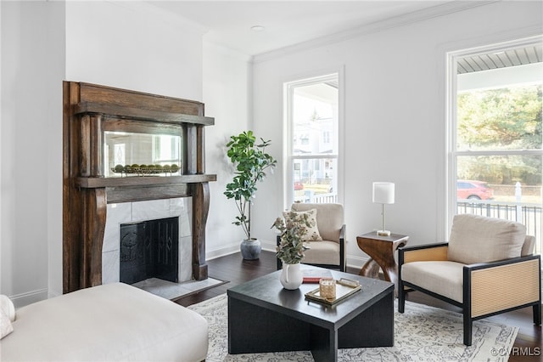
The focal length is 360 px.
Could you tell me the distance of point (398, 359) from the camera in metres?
2.44

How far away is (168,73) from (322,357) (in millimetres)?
3334

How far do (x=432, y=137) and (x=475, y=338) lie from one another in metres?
2.15

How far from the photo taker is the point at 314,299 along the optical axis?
90.7 inches

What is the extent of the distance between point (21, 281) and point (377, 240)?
3499mm

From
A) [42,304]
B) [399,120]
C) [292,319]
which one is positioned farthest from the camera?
[399,120]

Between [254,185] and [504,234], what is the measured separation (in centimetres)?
307

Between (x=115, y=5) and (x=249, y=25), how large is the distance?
1.53 metres

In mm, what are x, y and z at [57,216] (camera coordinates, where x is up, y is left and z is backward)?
(-330, 2005, -3402)

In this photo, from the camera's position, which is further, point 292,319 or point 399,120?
point 399,120

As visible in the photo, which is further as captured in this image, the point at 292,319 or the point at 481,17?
the point at 481,17

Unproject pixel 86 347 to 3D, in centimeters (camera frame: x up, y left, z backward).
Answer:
(-76, 84, -166)

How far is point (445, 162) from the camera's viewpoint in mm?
3980

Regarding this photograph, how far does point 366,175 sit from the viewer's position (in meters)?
4.58

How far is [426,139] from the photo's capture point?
4.10 m

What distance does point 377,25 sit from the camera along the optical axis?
439 cm

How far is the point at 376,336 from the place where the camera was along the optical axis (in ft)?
8.58

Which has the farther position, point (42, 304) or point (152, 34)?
point (152, 34)

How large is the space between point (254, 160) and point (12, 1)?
120 inches

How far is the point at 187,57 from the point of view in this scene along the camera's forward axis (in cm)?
437

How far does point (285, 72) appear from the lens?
5.35m

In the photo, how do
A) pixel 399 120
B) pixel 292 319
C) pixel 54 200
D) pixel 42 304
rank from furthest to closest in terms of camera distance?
pixel 399 120
pixel 54 200
pixel 292 319
pixel 42 304

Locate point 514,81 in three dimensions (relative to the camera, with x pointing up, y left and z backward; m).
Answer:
(1.02, -2.48, -3.71)
